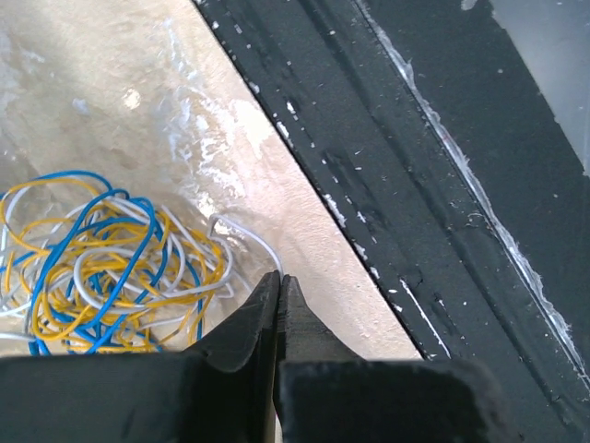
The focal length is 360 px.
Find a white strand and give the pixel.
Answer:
[241, 229]

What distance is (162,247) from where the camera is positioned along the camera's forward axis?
165 mm

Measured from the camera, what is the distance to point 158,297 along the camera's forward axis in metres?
0.166

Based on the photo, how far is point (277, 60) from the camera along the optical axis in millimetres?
166

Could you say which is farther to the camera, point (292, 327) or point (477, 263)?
point (477, 263)

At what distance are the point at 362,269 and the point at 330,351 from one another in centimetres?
10.3

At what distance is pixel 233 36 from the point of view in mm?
165

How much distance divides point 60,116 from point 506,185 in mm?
214

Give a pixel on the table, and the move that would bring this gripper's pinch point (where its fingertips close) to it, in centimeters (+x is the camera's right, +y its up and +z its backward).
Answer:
(111, 83), offset (-8.2, 9.1, -2.0)

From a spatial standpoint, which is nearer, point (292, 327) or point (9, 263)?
point (292, 327)

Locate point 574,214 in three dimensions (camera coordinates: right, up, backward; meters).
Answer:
(0.130, 0.005, -0.168)

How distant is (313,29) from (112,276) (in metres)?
0.146

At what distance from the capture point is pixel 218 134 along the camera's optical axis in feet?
0.561

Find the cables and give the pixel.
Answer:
[101,263]

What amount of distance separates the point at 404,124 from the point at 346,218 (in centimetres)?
5.2

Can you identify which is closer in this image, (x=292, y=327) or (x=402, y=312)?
(x=292, y=327)

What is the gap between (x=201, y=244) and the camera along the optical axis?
6.79 inches

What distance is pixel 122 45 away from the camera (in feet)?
0.548

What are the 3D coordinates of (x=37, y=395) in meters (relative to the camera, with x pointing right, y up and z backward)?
(-0.024, -0.015, -0.032)

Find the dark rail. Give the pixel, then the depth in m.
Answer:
(415, 185), 0.170 m

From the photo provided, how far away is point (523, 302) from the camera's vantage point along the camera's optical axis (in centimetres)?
17.5
